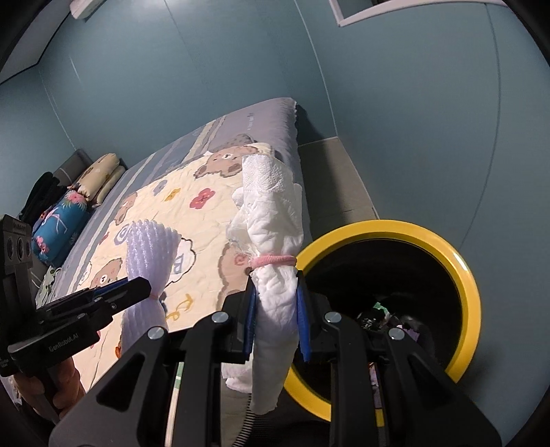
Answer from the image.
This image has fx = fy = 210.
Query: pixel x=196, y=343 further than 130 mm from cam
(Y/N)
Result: N
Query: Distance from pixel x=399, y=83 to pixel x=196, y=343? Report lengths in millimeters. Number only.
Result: 562
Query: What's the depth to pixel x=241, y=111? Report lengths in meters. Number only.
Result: 1.368
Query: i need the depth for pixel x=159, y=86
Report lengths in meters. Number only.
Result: 1.278
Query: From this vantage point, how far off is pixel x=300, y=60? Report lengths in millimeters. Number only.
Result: 1187
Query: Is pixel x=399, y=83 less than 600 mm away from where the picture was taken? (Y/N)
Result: Y
